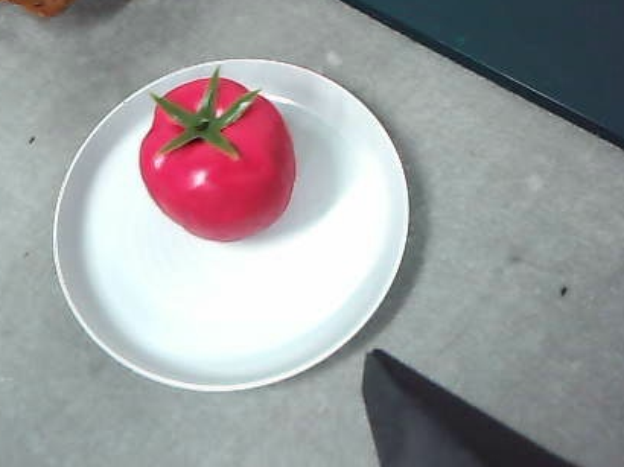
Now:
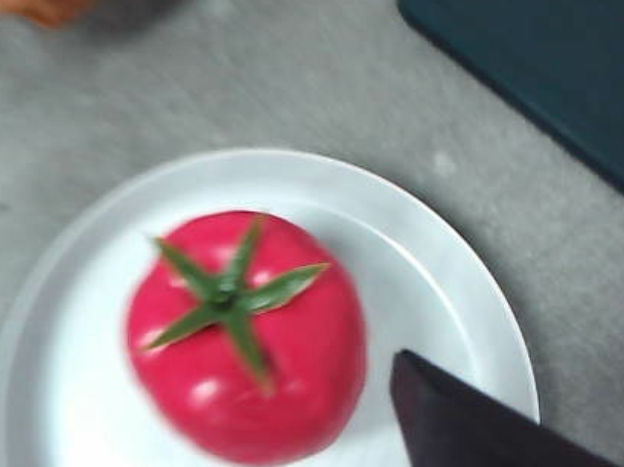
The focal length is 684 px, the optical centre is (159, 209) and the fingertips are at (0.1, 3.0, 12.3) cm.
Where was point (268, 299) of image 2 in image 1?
[229, 117]
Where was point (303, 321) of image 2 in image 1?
[251, 125]
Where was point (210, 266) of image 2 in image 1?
[190, 107]
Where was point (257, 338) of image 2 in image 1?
[225, 138]
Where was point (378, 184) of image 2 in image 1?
[291, 70]
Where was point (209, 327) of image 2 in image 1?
[195, 140]
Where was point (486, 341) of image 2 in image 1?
[371, 151]
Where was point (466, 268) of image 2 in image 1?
[353, 110]
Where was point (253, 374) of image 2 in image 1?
[225, 156]
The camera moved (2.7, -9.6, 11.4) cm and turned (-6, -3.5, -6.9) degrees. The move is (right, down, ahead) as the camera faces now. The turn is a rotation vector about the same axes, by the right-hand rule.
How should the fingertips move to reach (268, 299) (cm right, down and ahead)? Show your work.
Match in image 1: (229, 117)
Lens distortion: small
With the camera's turn undone = (229, 117) rotated by (6, 3.5, 6.9) degrees = (289, 54)
Shift in y = 54 − 299 = -245 px
Pixels from centre = 54 − 209 = -155 px
Depth = (focal length × move down − pixels from centre × move ahead) ÷ shift = (684 × (-9.6) − (-155) × 11.4) ÷ (-245) = (-6566.4 − (-1767)) ÷ (-245) = -4799.4 ÷ (-245) = 19.6 cm
Right of the camera = (x − centre x) × depth ÷ focal length = (268 − 159) × 19.6 ÷ 684 = 3.1 cm
Down from the camera = (y − centre y) × depth ÷ focal length = (299 − 209) × 19.6 ÷ 684 = 2.6 cm
Offset = (right, down, depth) − fingertips = (3.1, 2.6, 19.6) − (0.1, 3.0, 12.3) = (3.0, -0.4, 7.3) cm
Between the fingers? no
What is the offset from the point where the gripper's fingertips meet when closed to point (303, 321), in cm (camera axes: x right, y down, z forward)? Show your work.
Match in image 1: (251, 125)
Lens distortion: small
With the camera's turn undone = (251, 125) rotated by (6, 3.5, 6.9) degrees = (310, 65)
Shift in y = 65 − 321 = -256 px
Pixels from centre = 65 − 209 = -144 px
Depth = (focal length × move down − pixels from centre × move ahead) ÷ shift = (684 × (-9.6) − (-144) × 11.4) ÷ (-256) = (-6566.4 − (-1641.6)) ÷ (-256) = -4924.8 ÷ (-256) = 19.2 cm
Right of the camera = (x − centre x) × depth ÷ focal length = (303 − 159) × 19.2 ÷ 684 = 4.0 cm
Down from the camera = (y − centre y) × depth ÷ focal length = (321 − 209) × 19.2 ÷ 684 = 3.1 cm
Offset = (right, down, depth) − fingertips = (4.0, 3.1, 19.2) − (0.1, 3.0, 12.3) = (3.9, 0.1, 6.9) cm
Between the fingers? no
